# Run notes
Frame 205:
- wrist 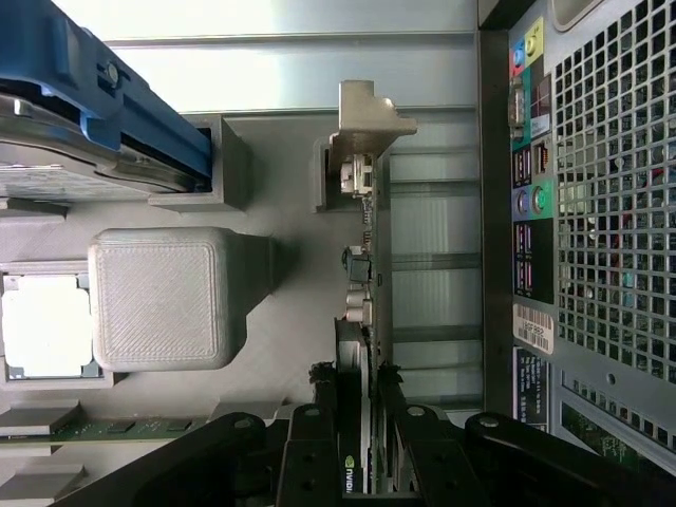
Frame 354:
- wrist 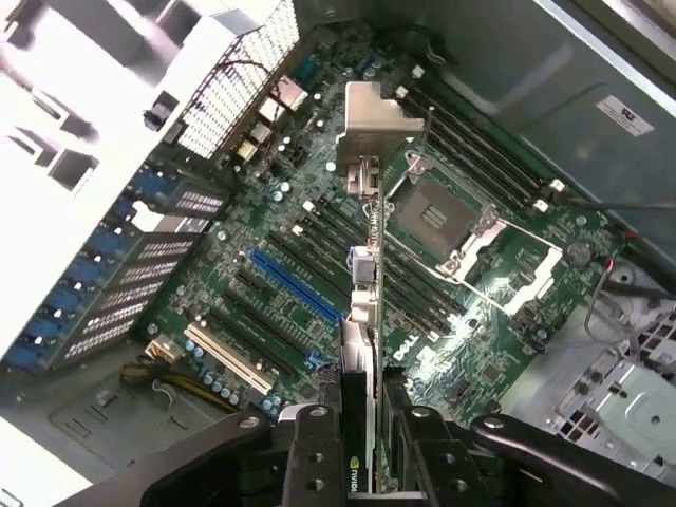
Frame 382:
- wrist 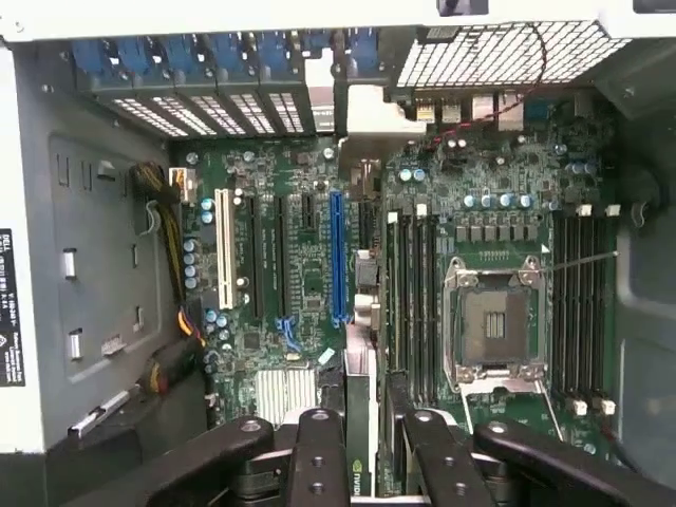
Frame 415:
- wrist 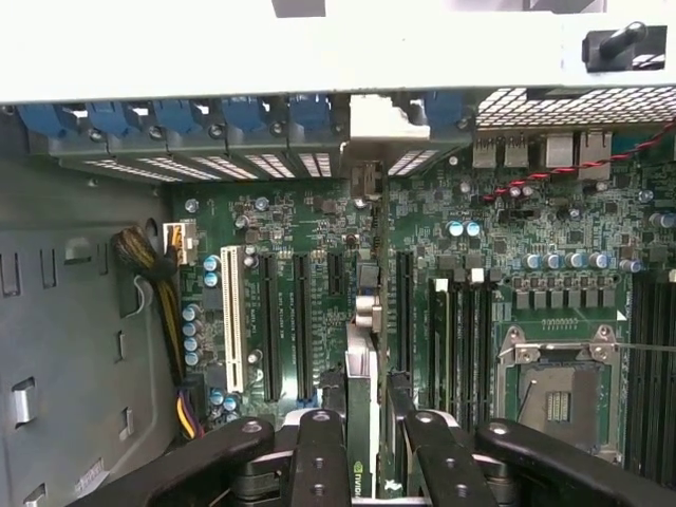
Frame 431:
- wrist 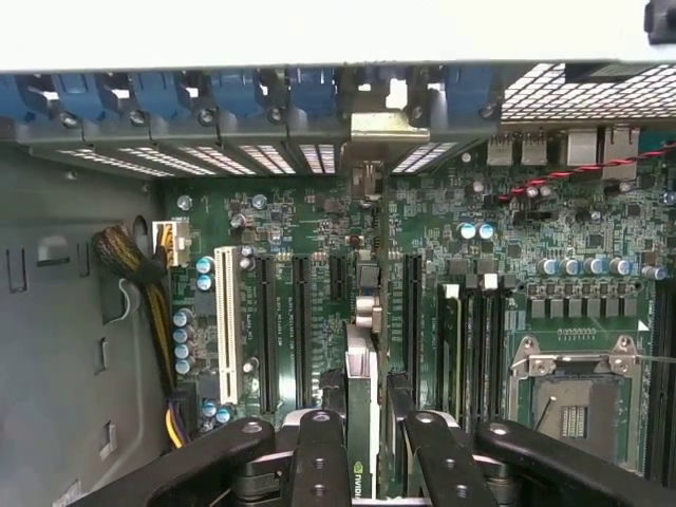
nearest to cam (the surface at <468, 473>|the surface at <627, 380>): surface at <468, 473>
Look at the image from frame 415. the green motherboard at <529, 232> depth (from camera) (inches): 9.7
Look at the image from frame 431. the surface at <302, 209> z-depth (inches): 9.1
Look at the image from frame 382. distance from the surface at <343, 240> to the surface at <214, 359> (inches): 5.2
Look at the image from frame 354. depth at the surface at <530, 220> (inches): 13.5
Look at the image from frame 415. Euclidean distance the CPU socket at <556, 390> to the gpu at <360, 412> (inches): 6.8
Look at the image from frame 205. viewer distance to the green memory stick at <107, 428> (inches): 8.2
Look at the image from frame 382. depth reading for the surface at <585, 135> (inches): 11.9
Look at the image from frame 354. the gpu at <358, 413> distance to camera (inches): 5.4
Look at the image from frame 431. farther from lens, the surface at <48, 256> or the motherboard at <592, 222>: motherboard at <592, 222>
